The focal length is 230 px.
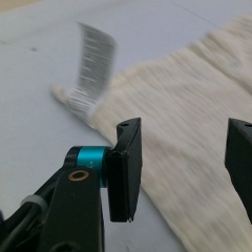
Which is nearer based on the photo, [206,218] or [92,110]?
[206,218]

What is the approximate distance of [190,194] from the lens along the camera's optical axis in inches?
6.00

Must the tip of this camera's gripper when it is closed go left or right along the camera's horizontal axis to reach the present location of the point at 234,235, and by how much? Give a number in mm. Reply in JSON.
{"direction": "right", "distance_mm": 40}

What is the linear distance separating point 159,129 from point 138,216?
7.1 centimetres

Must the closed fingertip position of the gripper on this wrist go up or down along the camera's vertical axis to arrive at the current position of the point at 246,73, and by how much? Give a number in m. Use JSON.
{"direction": "up", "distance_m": 0.063}

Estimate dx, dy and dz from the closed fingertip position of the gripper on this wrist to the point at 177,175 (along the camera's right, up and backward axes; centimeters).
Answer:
(0.9, -2.9, -5.1)

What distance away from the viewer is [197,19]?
28.5cm

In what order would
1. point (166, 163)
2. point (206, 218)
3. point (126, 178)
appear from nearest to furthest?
point (126, 178), point (206, 218), point (166, 163)

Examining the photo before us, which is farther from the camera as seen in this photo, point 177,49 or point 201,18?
point 201,18

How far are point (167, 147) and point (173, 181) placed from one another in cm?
2.8

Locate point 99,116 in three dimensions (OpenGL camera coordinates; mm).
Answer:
(-22, 8, -199)

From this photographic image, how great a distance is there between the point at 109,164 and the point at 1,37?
10.30 inches

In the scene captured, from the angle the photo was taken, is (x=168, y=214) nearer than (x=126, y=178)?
No

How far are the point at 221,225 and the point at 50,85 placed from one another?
0.608 ft

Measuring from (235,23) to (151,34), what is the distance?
0.374ft

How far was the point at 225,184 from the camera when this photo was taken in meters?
0.155

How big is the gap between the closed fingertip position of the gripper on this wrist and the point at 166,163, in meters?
0.061

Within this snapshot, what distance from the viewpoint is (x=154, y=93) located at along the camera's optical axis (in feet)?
0.692

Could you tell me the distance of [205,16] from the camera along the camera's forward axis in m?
0.290

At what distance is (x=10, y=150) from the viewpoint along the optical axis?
18.5cm

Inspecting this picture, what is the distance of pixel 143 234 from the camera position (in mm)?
141

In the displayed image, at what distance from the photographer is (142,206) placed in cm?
15.1

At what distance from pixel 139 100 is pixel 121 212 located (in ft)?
0.459

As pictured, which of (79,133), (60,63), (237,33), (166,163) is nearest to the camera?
(166,163)

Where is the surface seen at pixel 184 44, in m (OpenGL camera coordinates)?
(0.067, 0.094, -0.254)

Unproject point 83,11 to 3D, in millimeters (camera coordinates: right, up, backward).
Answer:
(-53, 146, -302)

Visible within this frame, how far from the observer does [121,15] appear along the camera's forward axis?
29.6 cm
